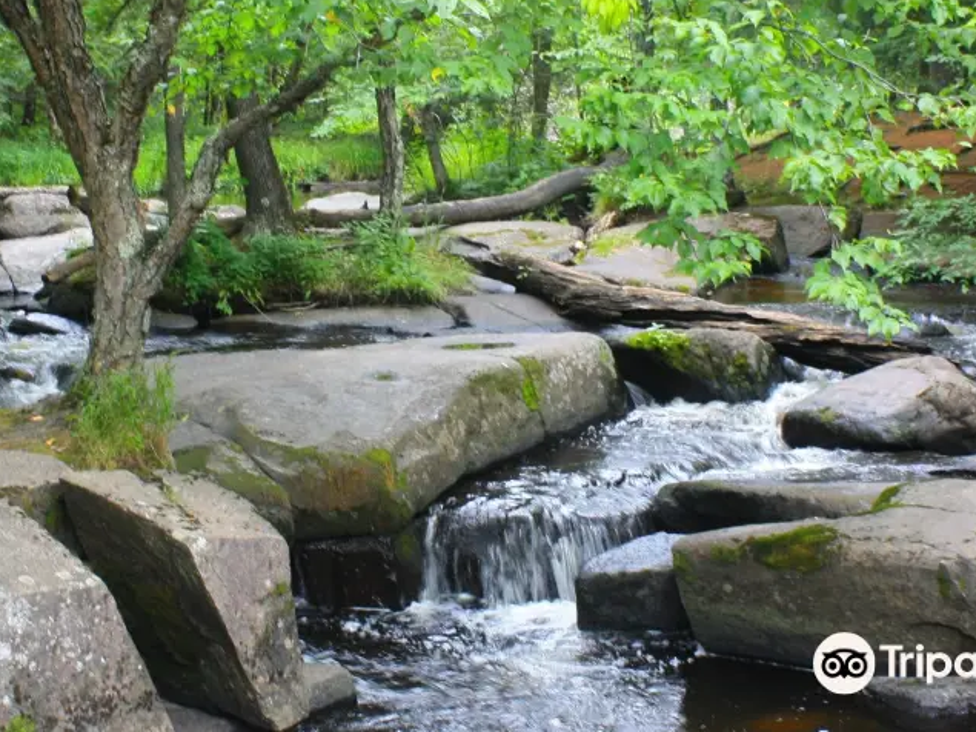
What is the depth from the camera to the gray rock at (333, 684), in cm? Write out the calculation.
Opposite edges: (305, 687), (356, 687)
Real size parallel to the image plane ≈ 21.8 cm
Size in the image = 356 − 305 = 51 px
Focal length ≈ 1070 px
Distance from the camera = focal length × real size ÷ size in the image = 1070 × 21.8 ÷ 51 = 457.4 cm
